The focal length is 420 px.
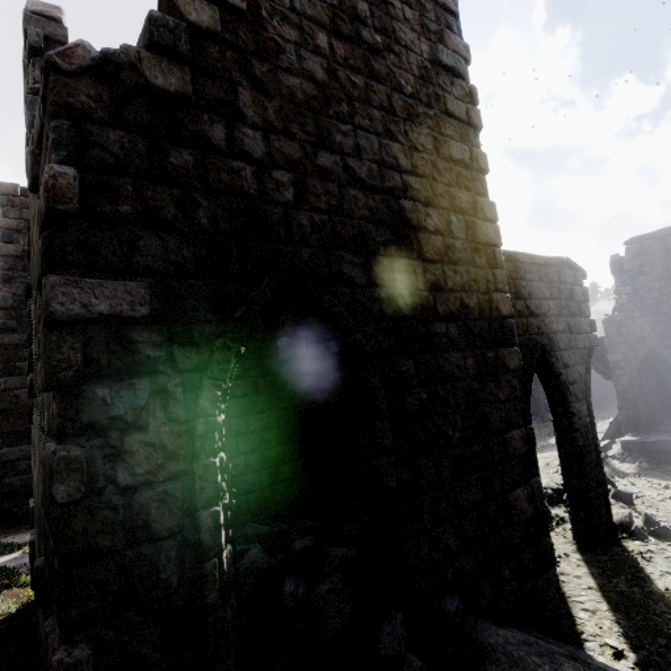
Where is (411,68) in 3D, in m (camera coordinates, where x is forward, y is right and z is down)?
(6.08, 1.16, -4.03)

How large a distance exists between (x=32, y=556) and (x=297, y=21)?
8418 millimetres

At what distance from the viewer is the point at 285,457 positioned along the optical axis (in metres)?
10.2

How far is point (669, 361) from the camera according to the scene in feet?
64.0

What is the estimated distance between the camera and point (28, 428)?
44.4 feet

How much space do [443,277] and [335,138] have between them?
2330 millimetres

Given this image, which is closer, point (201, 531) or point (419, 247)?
point (201, 531)

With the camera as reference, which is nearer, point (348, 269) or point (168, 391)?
point (168, 391)

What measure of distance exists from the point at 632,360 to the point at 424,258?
20742 millimetres

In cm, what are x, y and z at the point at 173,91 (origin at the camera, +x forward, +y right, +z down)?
(384, -147, -224)

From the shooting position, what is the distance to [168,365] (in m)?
3.56

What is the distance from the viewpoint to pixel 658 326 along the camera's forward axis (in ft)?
64.9

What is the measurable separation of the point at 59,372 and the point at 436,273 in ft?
14.4

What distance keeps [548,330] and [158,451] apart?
8870mm

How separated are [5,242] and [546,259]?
52.5 feet

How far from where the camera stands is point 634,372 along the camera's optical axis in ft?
67.6

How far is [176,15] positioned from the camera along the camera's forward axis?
394 cm

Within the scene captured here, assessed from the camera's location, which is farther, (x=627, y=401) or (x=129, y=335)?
(x=627, y=401)

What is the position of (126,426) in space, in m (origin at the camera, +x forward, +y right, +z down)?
(3.33, -1.57, 0.68)

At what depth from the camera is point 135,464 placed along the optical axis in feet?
10.9

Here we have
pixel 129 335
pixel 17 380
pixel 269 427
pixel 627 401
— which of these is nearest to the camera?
pixel 129 335

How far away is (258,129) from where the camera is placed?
4.37m

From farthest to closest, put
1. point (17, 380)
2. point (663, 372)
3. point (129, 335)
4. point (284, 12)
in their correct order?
point (663, 372) → point (17, 380) → point (284, 12) → point (129, 335)
